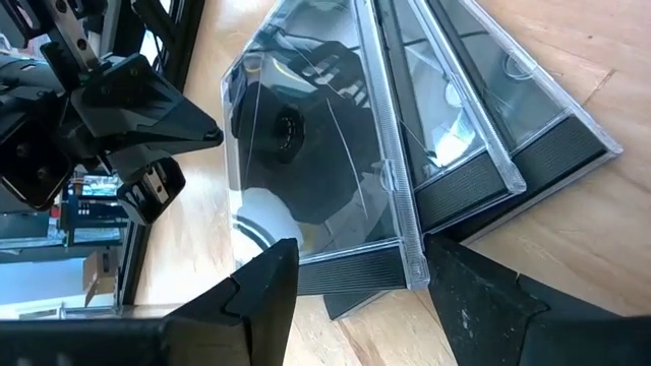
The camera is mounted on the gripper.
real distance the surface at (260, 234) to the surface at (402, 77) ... 10.1 cm
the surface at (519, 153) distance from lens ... 8.6 cm
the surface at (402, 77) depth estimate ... 11.2 cm
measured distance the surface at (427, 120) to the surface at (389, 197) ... 2.8 cm
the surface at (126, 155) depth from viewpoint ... 21.4 cm
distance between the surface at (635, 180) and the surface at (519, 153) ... 2.4 cm
